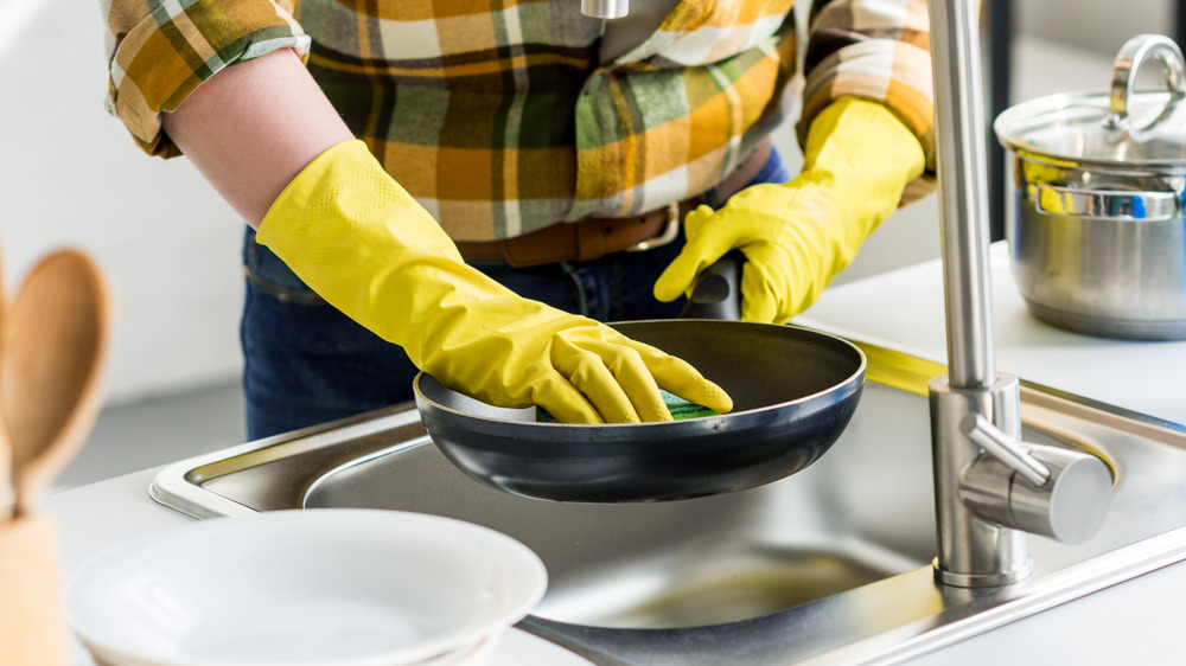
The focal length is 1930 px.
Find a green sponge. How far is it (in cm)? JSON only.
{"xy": [668, 398], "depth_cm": 107.3}
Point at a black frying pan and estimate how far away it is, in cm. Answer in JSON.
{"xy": [668, 454], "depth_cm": 96.2}
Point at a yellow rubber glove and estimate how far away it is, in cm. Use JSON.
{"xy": [459, 305], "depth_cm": 110.5}
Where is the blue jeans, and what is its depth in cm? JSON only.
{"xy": [377, 369], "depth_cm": 137.1}
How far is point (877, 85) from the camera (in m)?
1.416
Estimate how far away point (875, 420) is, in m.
1.261
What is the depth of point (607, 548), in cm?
122.9
